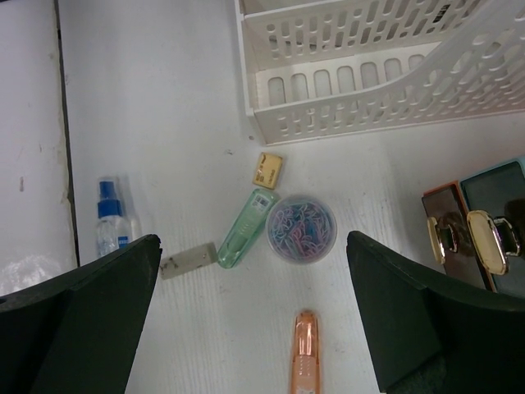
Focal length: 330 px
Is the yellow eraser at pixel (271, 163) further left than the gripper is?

no

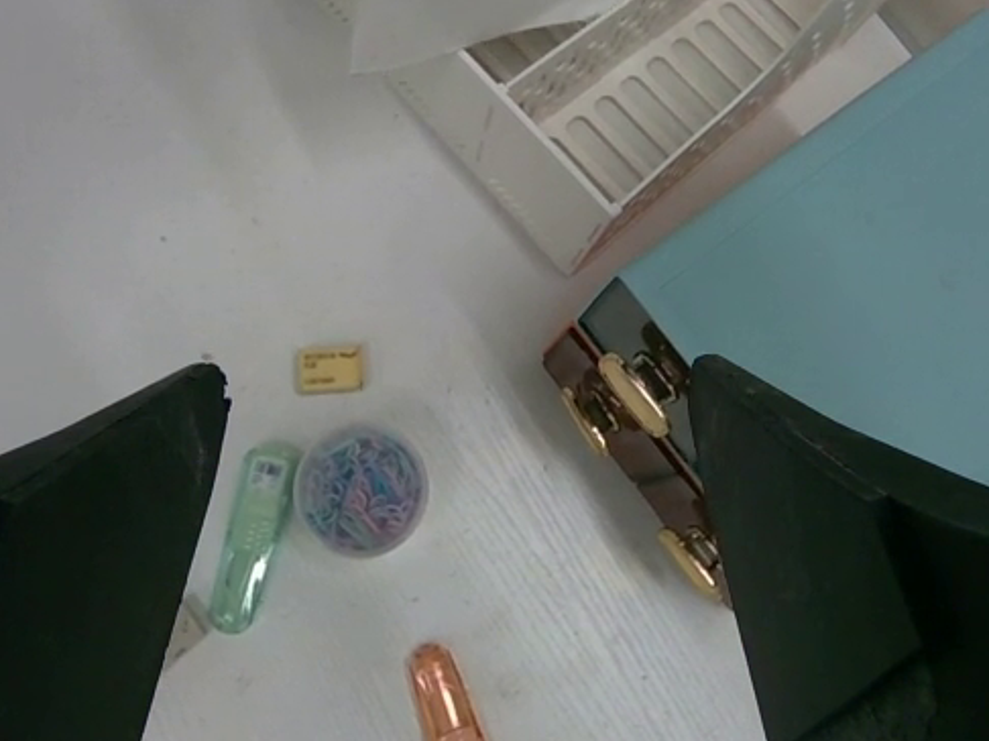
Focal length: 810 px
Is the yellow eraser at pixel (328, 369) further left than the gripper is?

yes

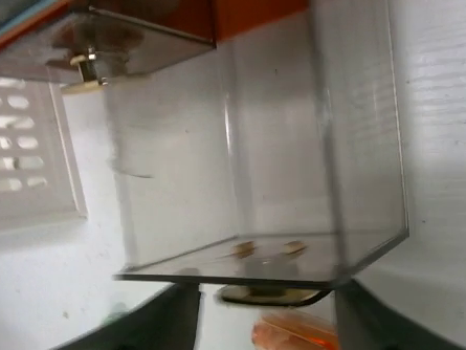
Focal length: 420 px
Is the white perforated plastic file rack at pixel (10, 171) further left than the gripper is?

yes

